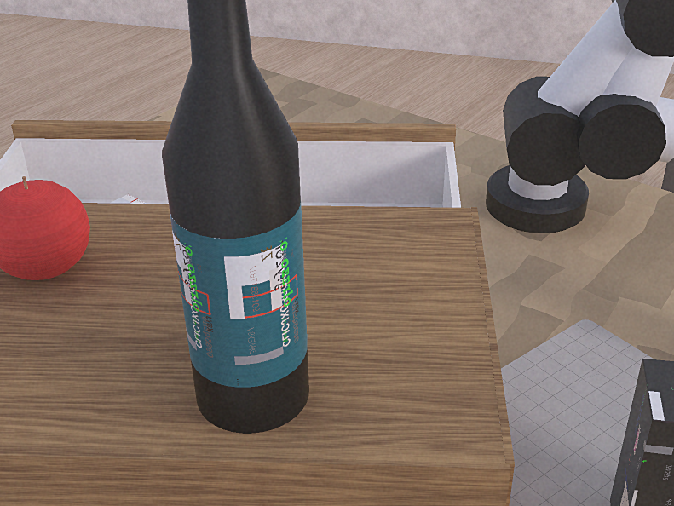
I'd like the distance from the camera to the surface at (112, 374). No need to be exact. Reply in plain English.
63cm from the camera.
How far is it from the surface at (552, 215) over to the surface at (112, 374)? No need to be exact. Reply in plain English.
Around 66cm, point to point.
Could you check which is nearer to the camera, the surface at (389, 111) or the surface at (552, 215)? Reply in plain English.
The surface at (552, 215) is the nearer one.
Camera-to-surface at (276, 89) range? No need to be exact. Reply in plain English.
Approximately 150cm.
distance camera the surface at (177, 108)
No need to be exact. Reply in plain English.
That's 49cm.
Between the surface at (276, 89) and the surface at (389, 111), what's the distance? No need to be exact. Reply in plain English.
Around 20cm, point to point.
